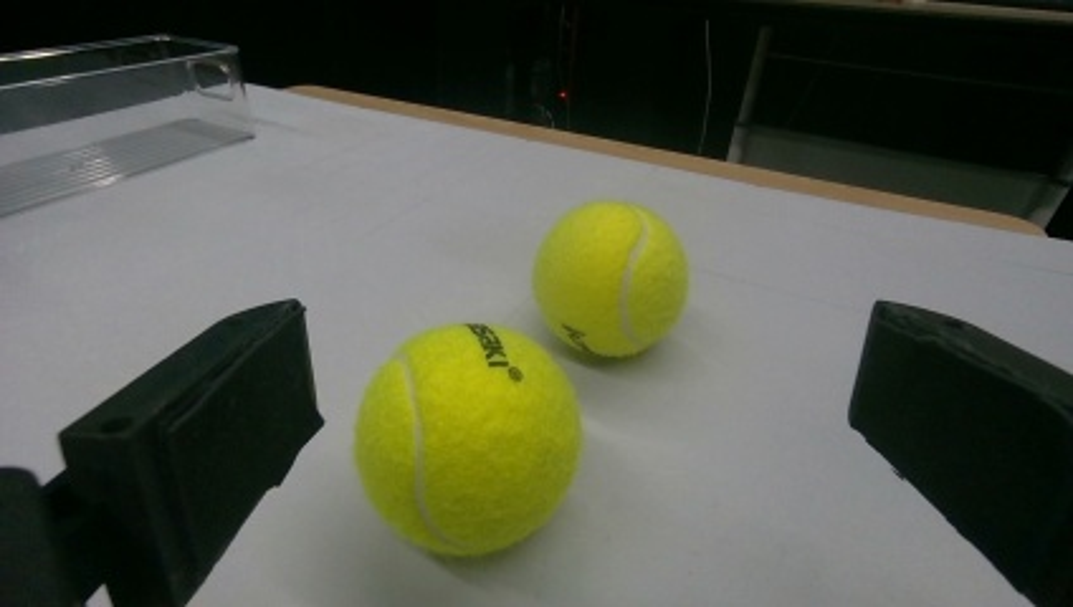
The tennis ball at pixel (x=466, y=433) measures 6.2cm across.
